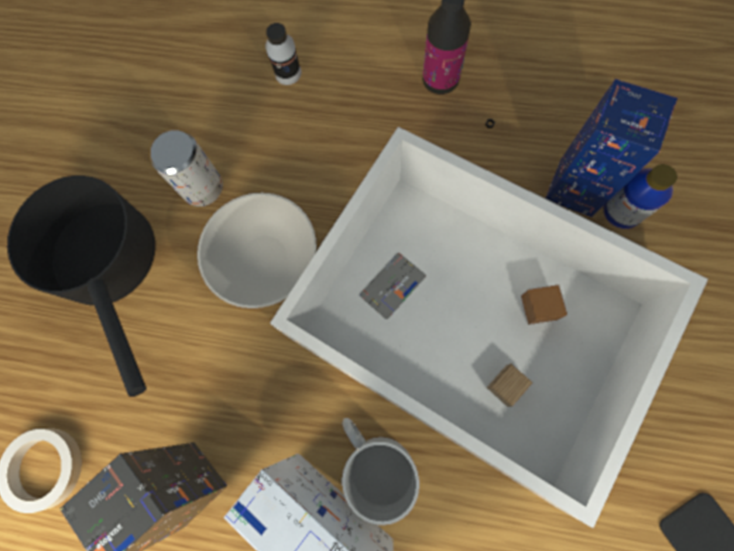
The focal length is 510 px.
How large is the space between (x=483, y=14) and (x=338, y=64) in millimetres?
254

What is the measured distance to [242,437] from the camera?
0.689 meters

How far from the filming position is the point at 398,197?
2.510ft

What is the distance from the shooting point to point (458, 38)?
2.269ft

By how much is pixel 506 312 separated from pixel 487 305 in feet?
0.085

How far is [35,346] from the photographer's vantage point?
28.81 inches

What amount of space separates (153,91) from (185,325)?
409 mm

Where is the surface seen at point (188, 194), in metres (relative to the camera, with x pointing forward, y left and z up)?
(0.729, 0.260, 0.118)

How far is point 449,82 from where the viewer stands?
2.567 ft

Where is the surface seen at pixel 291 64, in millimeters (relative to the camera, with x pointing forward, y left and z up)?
(785, 118, 330)

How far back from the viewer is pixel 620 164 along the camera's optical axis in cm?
60.8

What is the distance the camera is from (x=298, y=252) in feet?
2.433

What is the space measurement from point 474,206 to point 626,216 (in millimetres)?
199

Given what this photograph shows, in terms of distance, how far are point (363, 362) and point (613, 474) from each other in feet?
1.027

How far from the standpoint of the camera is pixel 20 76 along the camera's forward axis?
2.808ft

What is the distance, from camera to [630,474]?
66.1 cm

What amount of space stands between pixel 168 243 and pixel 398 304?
35.9cm

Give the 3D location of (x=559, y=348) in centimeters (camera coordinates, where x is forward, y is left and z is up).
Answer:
(70.0, -25.5, -9.6)
